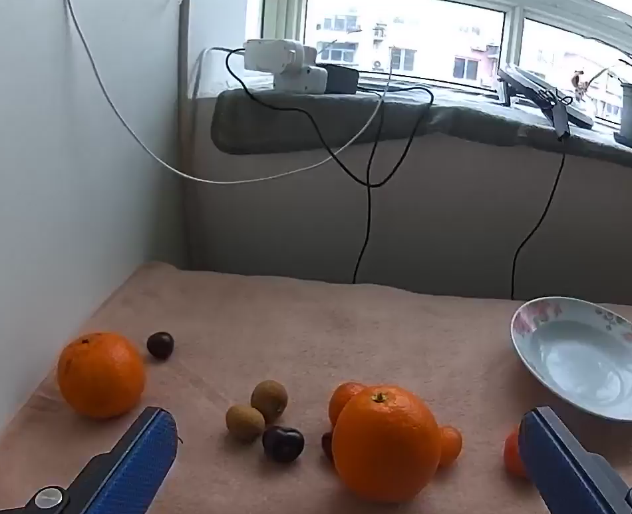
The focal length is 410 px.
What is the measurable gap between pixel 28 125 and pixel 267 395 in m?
0.282

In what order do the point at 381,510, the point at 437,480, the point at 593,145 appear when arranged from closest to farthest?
the point at 381,510
the point at 437,480
the point at 593,145

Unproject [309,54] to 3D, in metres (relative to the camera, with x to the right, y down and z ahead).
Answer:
(-0.013, -0.290, 0.535)

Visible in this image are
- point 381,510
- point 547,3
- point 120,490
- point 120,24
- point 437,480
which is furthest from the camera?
point 547,3

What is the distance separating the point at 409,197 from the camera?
21.44 inches

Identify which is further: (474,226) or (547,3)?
(547,3)

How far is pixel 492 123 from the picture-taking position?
495mm

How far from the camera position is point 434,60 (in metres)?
1.187

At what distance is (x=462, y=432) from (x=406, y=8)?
49.41 inches

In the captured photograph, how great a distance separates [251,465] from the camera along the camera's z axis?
24.6 cm

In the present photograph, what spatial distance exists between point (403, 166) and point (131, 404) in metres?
0.429

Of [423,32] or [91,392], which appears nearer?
[91,392]

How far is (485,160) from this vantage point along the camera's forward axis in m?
0.513

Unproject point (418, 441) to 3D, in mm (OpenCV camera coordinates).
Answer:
(54, 99, 199)

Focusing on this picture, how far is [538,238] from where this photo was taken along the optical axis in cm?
54.6

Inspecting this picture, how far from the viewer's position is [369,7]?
3.678 feet

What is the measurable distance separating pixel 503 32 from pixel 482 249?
0.961m

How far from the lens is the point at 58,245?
0.312 meters

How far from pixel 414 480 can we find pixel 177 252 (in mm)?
486

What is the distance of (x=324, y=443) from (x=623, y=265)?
600 mm

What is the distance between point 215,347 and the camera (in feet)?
1.169

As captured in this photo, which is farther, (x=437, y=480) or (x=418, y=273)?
(x=418, y=273)

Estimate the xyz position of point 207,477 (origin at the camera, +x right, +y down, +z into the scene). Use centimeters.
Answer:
(-7.4, 14.2, 23.4)
